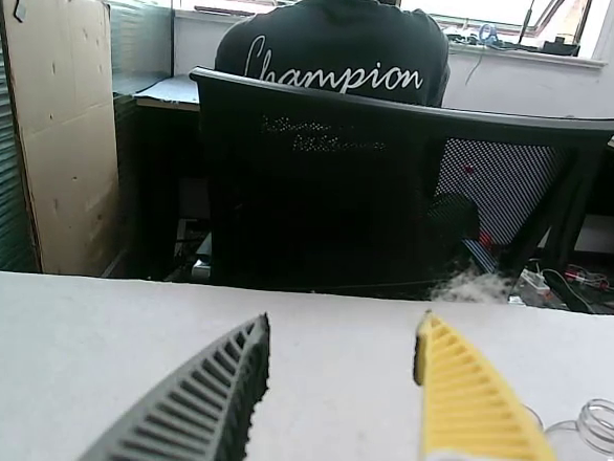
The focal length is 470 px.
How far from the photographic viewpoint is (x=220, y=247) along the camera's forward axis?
26.18 inches

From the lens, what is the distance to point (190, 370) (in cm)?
9.8

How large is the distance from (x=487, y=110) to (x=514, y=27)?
0.410m

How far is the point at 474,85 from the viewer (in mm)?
1944

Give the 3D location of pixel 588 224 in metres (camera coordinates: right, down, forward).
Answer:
(1.312, -0.027, 2.213)

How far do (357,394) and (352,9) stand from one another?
654 mm

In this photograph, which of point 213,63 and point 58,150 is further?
point 213,63

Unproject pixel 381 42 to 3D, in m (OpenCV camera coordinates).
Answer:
(0.122, -0.307, 0.771)

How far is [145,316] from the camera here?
0.402 metres

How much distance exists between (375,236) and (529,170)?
0.638 feet

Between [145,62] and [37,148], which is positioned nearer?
[37,148]

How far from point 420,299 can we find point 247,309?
13.06 inches

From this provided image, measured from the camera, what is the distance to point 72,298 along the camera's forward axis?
0.415 meters

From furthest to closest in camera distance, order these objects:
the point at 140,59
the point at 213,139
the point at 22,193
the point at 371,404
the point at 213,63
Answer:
1. the point at 213,63
2. the point at 140,59
3. the point at 22,193
4. the point at 213,139
5. the point at 371,404

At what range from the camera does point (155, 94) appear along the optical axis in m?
1.459

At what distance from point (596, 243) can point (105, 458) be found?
259.5cm

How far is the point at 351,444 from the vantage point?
30.4cm

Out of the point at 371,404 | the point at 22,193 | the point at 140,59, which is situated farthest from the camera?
the point at 140,59

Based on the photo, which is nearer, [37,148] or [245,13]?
[37,148]

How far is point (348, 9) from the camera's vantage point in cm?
78.3

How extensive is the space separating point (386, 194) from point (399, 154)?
6.3cm

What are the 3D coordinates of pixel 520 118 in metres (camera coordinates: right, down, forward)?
(0.210, -0.110, 0.465)

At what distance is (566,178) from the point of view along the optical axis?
553mm
